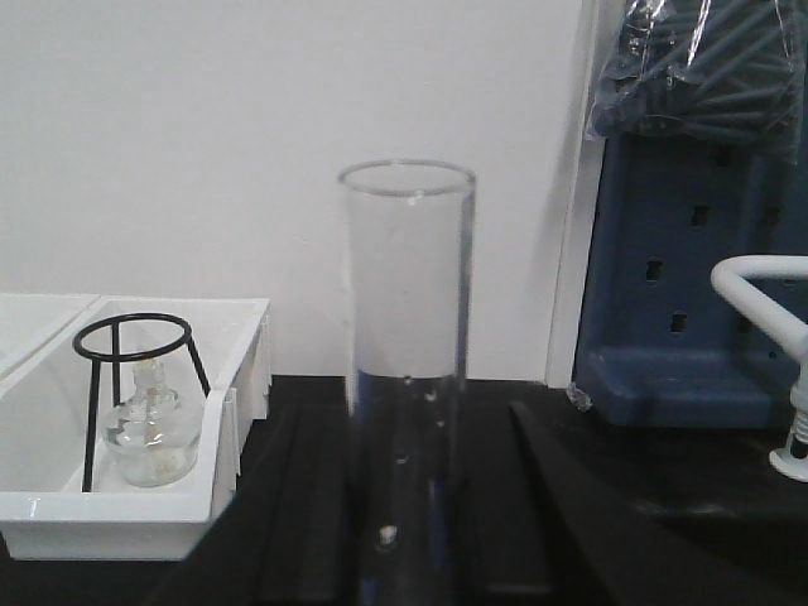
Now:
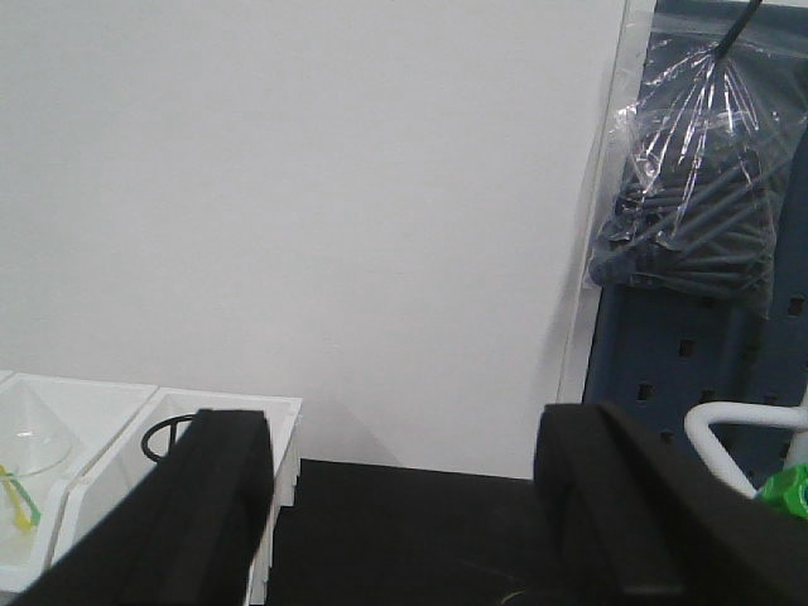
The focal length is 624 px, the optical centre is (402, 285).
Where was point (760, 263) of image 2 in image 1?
[788, 95]
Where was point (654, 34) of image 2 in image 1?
out of view
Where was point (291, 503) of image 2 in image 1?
[264, 415]
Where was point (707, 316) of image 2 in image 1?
[723, 175]
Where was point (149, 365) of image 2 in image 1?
[92, 277]
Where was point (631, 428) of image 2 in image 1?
on the gripper
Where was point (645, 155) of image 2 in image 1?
out of view
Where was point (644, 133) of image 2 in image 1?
out of view
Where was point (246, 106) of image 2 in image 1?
out of view
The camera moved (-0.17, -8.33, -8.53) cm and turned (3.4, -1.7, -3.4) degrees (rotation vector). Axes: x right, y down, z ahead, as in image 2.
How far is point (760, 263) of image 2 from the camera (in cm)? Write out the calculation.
Same point in image 1: (788, 95)
Lens distortion: small
Corrected for the turn = (788, 95) rotated by (-3.4, 1.7, 3.4) degrees = (818, 155)
Parallax in y = 155 − 263 = -108 px
Pixels from centre = 155 − 285 = -130 px
Depth = (focal length × move down − pixels from centre × move ahead) ÷ parallax = (624 × (-8.33) − (-130) × (-8.53)) ÷ (-108) = (-5197.92 − 1108.9) ÷ (-108) = -6306.82 ÷ (-108) = 58.4 cm
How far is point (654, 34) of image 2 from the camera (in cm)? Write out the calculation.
Same point in image 1: out of view, so can't triangulate
Depth ≈ 60.5 cm
